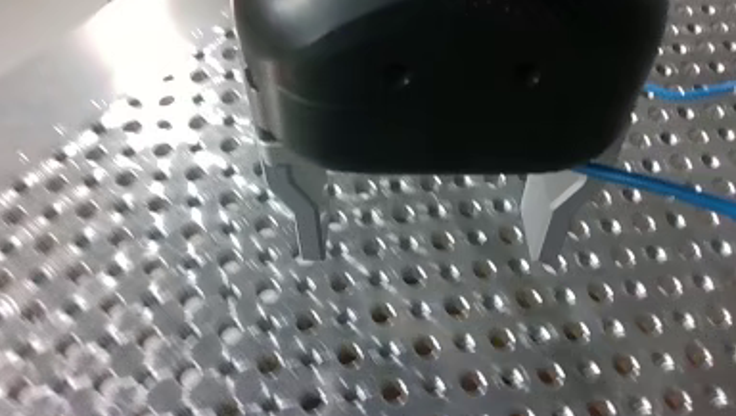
How far is the point at (729, 395) from where the picture was taken in cm? Roughly is fine. Tell me briefly. Close to 20 centimetres.
How far is the point at (207, 369) from where the picture was taken in cm? Roughly is fine. Tell me briefly. Close to 21 centimetres.
How far is the point at (505, 384) from where the picture was taken in cm? Roughly is fine. Tell me briefly. Close to 21 centimetres.
How far is the point at (275, 277) from where the picture was taken in cm? Roughly is fine. Tell me briefly. Close to 23 centimetres.
